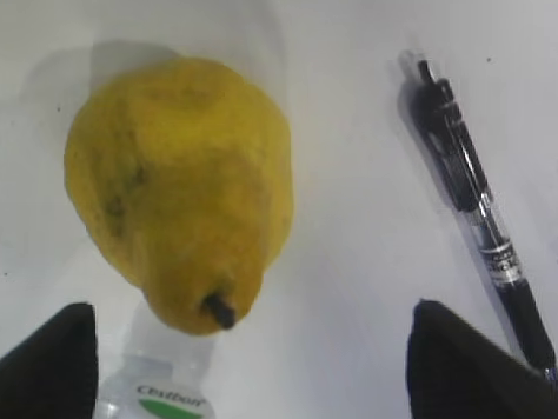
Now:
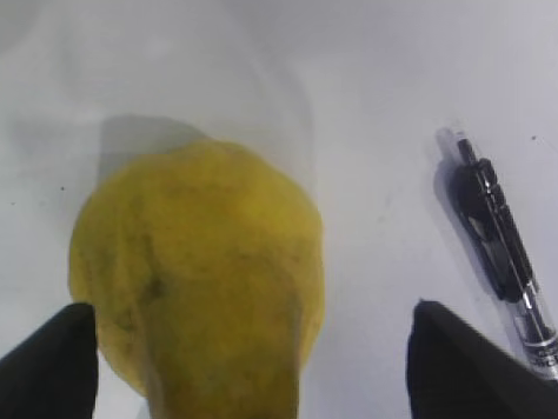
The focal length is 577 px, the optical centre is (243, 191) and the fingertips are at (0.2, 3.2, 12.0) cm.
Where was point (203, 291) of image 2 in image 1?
[180, 175]
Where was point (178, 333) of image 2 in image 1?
[159, 209]
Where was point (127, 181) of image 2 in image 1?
[114, 87]
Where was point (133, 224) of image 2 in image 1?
[119, 122]
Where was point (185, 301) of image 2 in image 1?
[165, 184]
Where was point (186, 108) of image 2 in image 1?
[168, 33]
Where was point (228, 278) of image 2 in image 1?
[202, 165]
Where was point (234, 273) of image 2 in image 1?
[207, 162]
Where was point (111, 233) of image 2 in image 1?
[100, 133]
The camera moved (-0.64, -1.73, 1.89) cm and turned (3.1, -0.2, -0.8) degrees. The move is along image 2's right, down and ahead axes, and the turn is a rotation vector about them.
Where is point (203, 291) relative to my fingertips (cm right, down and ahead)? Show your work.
In image 1: (180, 175)
Lens distortion: small
Without the rotation = (180, 175) rotated by (-3.1, 0.2, 0.8) degrees = (182, 205)
Shift in y = 205 − 291 = -86 px
Pixels from centre = 205 − 191 = 14 px
Depth = (focal length × move down − pixels from centre × move ahead) ÷ shift = (577 × (-1.73) − 14 × 1.89) ÷ (-86) = (-998.21 − 26.46) ÷ (-86) = -1024.67 ÷ (-86) = 11.9 cm
Right of the camera = (x − centre x) × depth ÷ focal length = (203 − 243) × 11.9 ÷ 577 = -0.8 cm
Down from the camera = (y − centre y) × depth ÷ focal length = (291 − 191) × 11.9 ÷ 577 = 2.1 cm
Offset = (right, down, depth) − fingertips = (-0.8, 2.1, 11.9) − (0.2, 3.2, 12.0) = (-1.0, -1.1, -0.1) cm
Between the fingers? maybe
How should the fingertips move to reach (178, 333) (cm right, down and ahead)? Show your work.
In image 1: (159, 209)
Lens distortion: small
Without the rotation = (159, 209) rotated by (-3.1, 0.2, 0.8) degrees = (160, 239)
Shift in y = 239 − 333 = -94 px
Pixels from centre = 239 − 191 = 48 px
Depth = (focal length × move down − pixels from centre × move ahead) ÷ shift = (577 × (-1.73) − 48 × 1.89) ÷ (-94) = (-998.21 − 90.72) ÷ (-94) = -1088.93 ÷ (-94) = 11.6 cm
Right of the camera = (x − centre x) × depth ÷ focal length = (178 − 243) × 11.6 ÷ 577 = -1.3 cm
Down from the camera = (y − centre y) × depth ÷ focal length = (333 − 191) × 11.6 ÷ 577 = 2.9 cm
Offset = (right, down, depth) − fingertips = (-1.3, 2.9, 11.6) − (0.2, 3.2, 12.0) = (-1.5, -0.3, -0.4) cm
Between the fingers? yes
